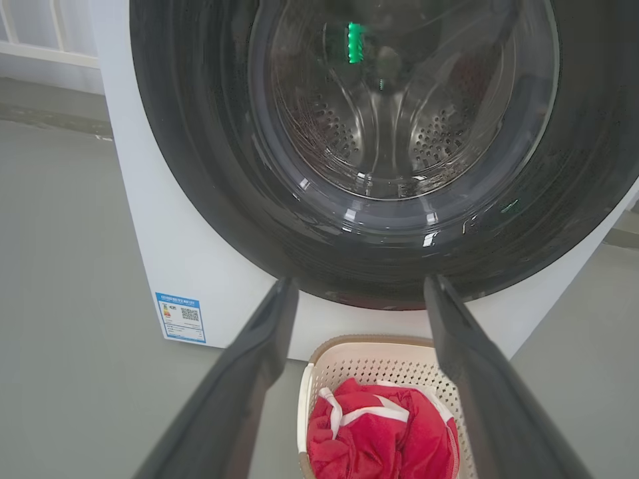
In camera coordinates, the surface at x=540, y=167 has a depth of 30.4cm.
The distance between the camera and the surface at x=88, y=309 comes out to 67.0cm.
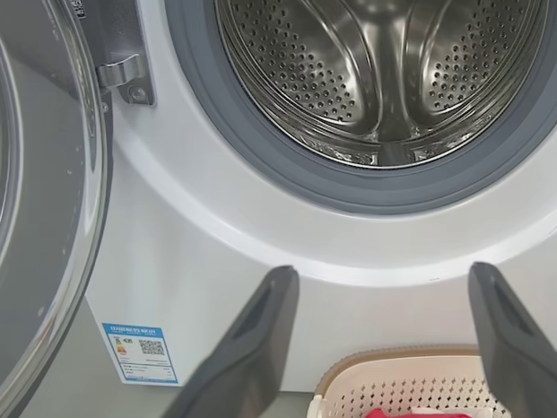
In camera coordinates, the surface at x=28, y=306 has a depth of 26.8cm.
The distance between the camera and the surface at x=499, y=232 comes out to 41.4cm.
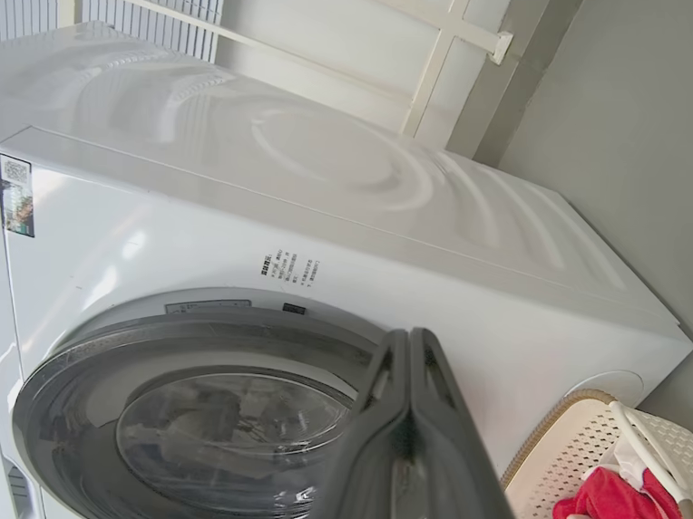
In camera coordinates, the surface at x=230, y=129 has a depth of 53.4cm.
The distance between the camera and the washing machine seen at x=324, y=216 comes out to 43.2cm.
